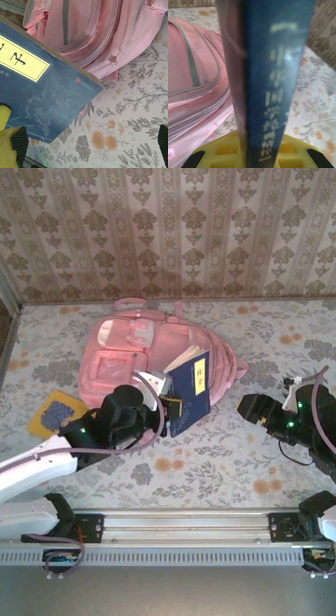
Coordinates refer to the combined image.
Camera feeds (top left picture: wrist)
Q: What is the yellow label near x=4, y=48's position relative to the fingertips, in the tool frame?
A: 9.1 cm left, 2.5 cm up, 9.2 cm forward
Q: side-to-side offset of the book near x=41, y=97 from fingertips
A: 6.5 cm left
Q: How far forward until the jaws are level with the book near x=41, y=97?
A: 10.4 cm
